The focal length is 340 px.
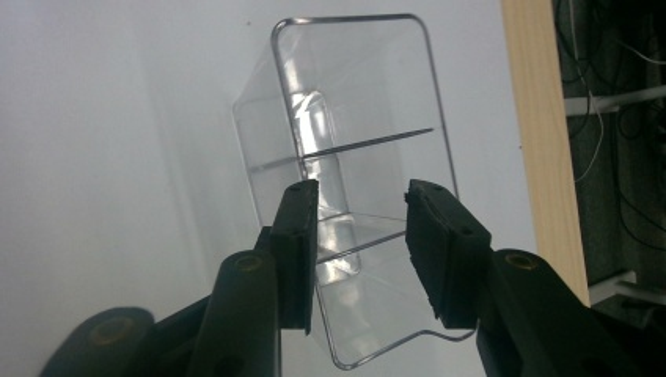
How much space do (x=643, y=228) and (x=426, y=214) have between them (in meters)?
1.976

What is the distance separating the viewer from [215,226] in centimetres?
19.8

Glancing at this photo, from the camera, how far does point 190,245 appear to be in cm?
19.3

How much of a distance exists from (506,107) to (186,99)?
0.252 meters

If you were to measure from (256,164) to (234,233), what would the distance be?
1.73 inches

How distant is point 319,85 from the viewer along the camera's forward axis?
0.213m

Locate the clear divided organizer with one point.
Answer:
[354,157]

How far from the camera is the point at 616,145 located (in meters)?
1.449

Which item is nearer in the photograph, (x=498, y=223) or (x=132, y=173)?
(x=132, y=173)

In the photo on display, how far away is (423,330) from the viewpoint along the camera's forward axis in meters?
0.147

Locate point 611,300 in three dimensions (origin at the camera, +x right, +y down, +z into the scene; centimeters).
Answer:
(119.6, 48.4, 145.0)

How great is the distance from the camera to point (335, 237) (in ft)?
0.745

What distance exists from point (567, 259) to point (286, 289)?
1.233 feet

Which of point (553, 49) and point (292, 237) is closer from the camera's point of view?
point (292, 237)

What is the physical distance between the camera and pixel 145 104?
0.184 meters

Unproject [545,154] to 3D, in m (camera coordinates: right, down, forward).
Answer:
(0.213, -0.033, 0.338)

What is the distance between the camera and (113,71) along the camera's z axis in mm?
179

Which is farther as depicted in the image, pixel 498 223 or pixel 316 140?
pixel 498 223
